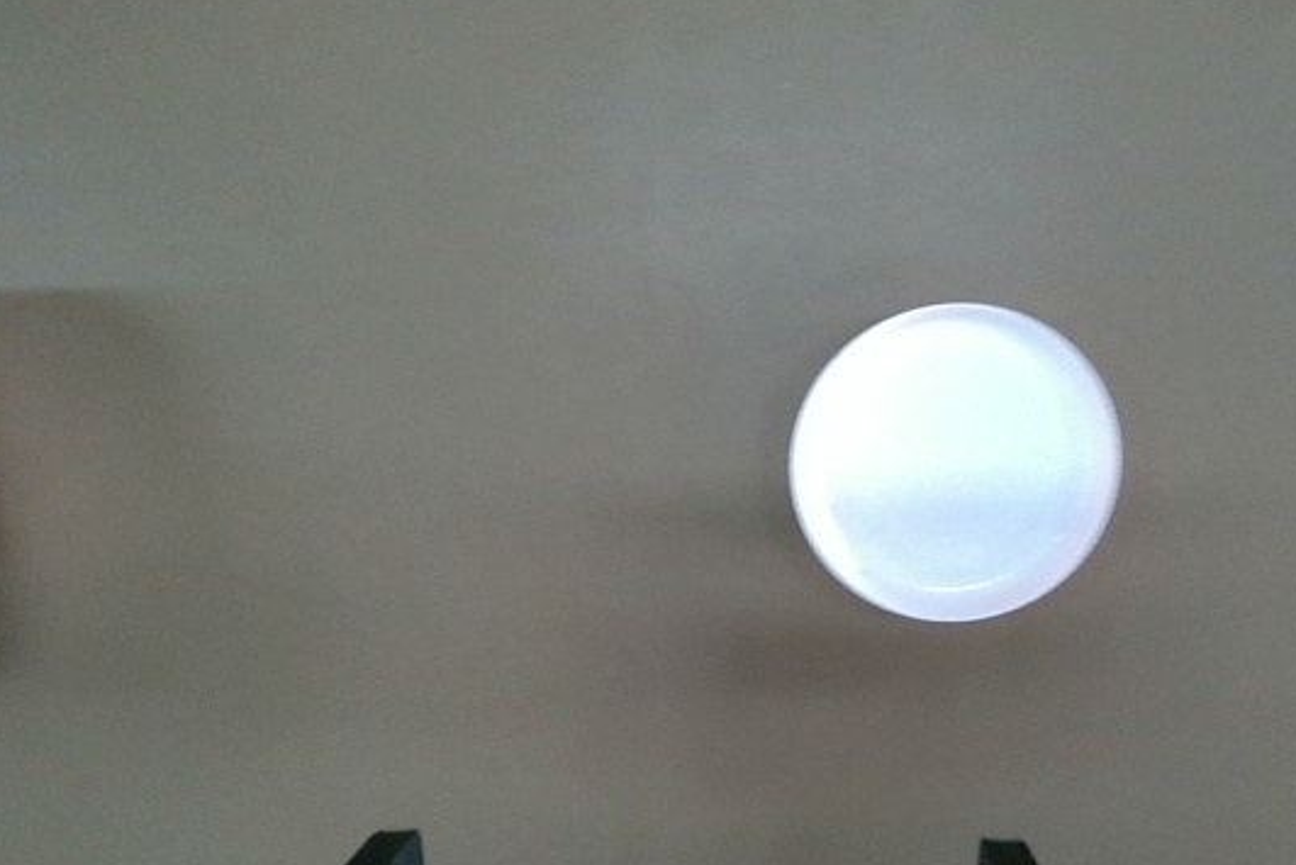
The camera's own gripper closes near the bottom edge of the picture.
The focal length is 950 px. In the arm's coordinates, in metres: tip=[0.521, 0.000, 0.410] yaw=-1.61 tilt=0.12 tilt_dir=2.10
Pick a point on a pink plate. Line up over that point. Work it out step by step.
Pink plate: pixel (958, 461)
Where the gripper would land: (814, 497)
Offset right in the picture ≈ 0.084 m
Offset up in the picture ≈ 0.020 m
Picture right, in the arm's axes = (cos(yaw), sin(yaw)) = (cos(-1.61), sin(-1.61)) = (-0.039, -0.999)
Picture up, in the arm's axes = (-sin(yaw), cos(yaw)) = (0.999, -0.039)
Move = offset right · picture right + offset up · picture up = 0.084 · (-0.039, -0.999) + 0.020 · (0.999, -0.039) = (0.017, -0.085) m
Goal = tip + move = (0.521, 0.000) + (0.017, -0.085) = (0.538, -0.085) m
Distance to move = √(0.017² + (-0.085)²) = 0.087 m
Lined up to begin with (within 0.02 m)? 0.087 ≥ 0.02, so no
